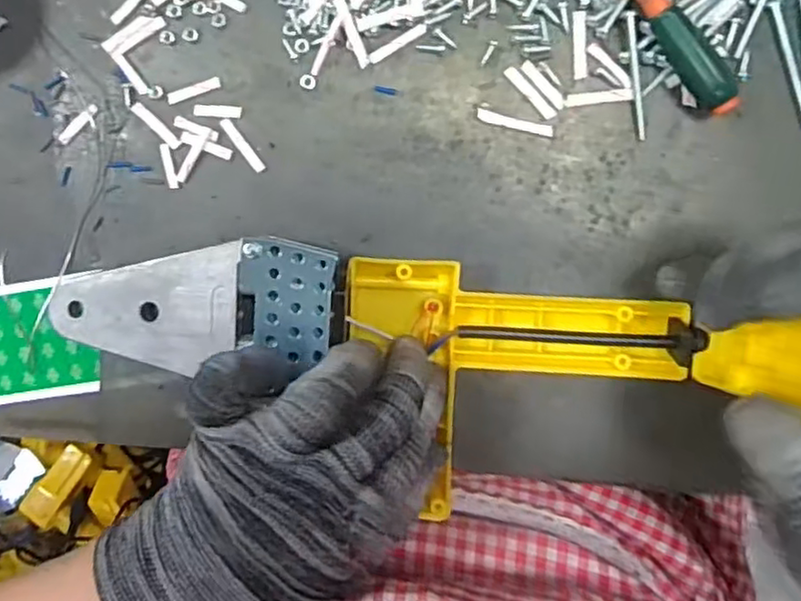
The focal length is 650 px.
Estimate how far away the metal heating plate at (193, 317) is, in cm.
29.7
